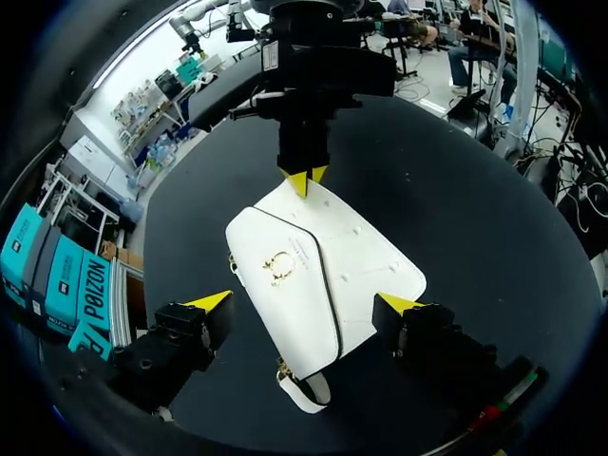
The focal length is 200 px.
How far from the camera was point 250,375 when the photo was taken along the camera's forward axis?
19.2 cm

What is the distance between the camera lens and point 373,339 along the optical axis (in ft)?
0.552

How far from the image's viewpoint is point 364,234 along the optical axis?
0.170 meters

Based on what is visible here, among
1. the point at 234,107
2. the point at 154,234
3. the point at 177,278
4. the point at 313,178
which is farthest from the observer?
the point at 234,107

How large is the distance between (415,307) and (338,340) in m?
0.082

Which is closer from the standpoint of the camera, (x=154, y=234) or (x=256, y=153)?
(x=256, y=153)

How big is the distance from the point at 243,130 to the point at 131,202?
3170mm

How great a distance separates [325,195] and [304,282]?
0.093 meters

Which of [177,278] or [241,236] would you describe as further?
[177,278]

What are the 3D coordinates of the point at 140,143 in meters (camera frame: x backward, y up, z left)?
(-2.812, 1.679, 3.320)

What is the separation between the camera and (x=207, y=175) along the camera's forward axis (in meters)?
0.434

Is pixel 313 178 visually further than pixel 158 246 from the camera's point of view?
No

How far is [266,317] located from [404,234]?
171mm

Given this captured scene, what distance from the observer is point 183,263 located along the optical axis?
32.8cm

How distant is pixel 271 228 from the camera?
0.716 feet

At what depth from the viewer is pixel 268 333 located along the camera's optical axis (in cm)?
21.2

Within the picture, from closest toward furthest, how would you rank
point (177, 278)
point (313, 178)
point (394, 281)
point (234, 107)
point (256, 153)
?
point (394, 281) → point (313, 178) → point (177, 278) → point (256, 153) → point (234, 107)

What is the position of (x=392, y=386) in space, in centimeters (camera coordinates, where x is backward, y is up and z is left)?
(-13.6, -15.6, -8.7)

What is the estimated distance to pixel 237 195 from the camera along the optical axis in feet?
1.143

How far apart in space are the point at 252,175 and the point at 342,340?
31.3 cm

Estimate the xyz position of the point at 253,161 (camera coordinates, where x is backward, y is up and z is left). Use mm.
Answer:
(-380, 131, 101)

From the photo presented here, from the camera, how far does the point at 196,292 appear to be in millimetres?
285

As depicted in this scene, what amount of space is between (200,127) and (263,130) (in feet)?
2.143
